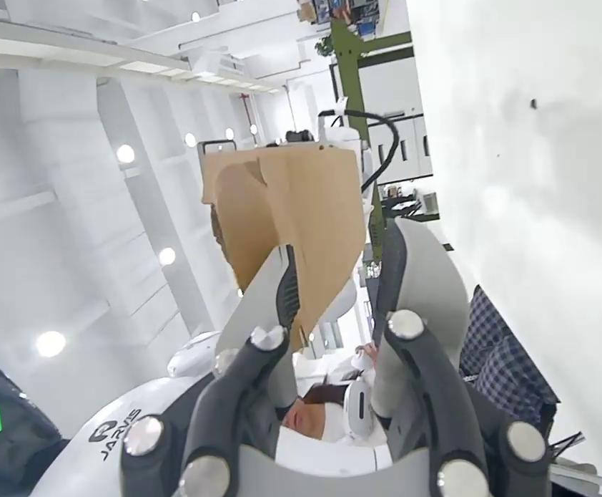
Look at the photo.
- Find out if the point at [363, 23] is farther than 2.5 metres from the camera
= yes
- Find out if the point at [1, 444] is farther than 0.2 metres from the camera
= yes
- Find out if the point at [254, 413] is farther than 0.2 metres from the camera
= no
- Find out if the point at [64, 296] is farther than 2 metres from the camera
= yes
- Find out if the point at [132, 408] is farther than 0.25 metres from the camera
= yes
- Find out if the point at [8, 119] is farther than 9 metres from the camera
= no
